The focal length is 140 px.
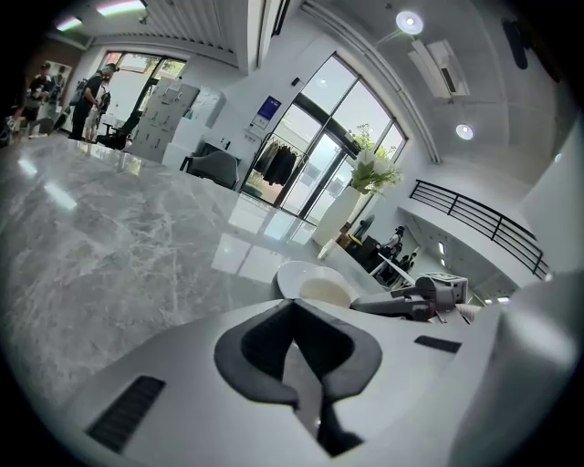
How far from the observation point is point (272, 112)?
7.286 ft

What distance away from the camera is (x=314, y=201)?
371.7 centimetres

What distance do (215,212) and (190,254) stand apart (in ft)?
0.474

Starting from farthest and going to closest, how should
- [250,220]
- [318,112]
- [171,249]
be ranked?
[318,112] > [250,220] > [171,249]

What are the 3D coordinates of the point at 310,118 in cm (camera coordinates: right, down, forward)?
(44.3, -269.5, 265.7)

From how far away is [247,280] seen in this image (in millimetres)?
170

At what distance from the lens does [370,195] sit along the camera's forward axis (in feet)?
13.151

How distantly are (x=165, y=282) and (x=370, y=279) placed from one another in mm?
568

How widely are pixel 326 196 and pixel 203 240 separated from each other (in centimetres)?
388.6

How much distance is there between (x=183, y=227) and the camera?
0.176 meters

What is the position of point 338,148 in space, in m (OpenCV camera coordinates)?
(1.235, -2.235, 3.178)

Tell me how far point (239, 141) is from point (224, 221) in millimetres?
2886

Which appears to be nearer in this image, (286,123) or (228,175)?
(228,175)

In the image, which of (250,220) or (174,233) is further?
(250,220)

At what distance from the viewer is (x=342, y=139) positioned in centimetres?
300.3

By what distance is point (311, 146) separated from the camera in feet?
9.739

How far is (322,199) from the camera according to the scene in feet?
12.376

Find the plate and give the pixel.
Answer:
[309,282]
